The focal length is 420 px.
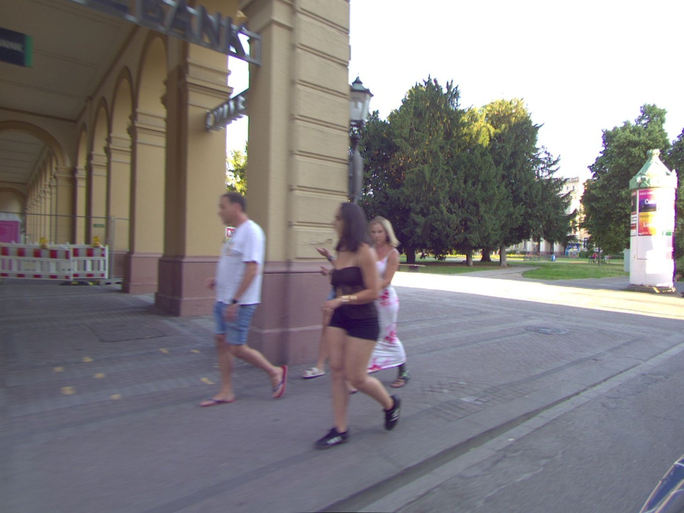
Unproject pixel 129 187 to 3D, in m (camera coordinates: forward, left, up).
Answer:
(11.32, 5.63, 1.77)

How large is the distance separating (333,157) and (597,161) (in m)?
54.0

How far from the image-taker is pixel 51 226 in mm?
21681

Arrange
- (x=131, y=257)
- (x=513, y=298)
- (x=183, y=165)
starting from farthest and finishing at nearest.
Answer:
(x=513, y=298) → (x=131, y=257) → (x=183, y=165)

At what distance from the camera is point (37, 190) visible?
95.5ft

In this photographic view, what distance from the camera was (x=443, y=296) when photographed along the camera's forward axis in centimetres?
1265

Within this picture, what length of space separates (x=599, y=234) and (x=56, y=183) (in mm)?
45441

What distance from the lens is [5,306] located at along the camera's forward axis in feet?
26.5

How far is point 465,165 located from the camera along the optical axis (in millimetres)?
30384

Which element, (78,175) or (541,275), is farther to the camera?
(541,275)

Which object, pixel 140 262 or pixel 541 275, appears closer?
pixel 140 262

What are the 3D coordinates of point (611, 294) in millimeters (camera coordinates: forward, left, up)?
(13579, -8719, -1178)

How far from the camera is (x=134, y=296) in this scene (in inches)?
397

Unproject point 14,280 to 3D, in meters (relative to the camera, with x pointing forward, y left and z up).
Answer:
(12.86, 9.79, -0.68)

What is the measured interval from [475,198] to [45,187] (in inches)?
1064

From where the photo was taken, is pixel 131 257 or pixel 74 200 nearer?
pixel 131 257

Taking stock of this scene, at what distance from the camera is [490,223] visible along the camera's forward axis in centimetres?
2739

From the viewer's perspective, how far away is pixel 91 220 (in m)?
15.9

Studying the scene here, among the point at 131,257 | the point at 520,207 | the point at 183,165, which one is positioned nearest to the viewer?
the point at 183,165

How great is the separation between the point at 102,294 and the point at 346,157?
7.54 metres

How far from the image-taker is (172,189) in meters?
8.27

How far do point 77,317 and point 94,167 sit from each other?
421 inches

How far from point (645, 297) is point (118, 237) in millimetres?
16564
